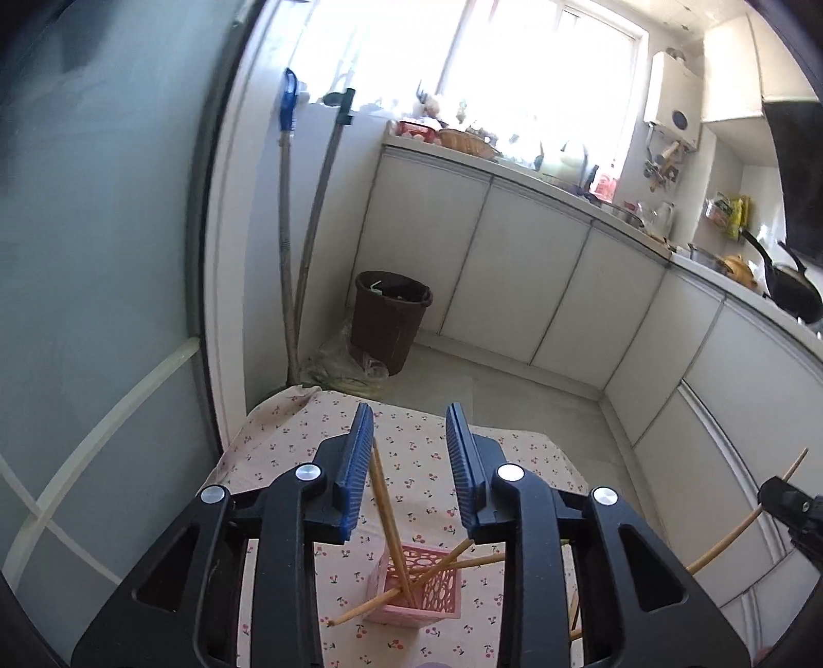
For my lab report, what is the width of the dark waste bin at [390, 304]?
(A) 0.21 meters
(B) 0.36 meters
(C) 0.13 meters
A
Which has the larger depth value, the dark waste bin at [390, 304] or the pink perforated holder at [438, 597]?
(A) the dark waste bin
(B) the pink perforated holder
A
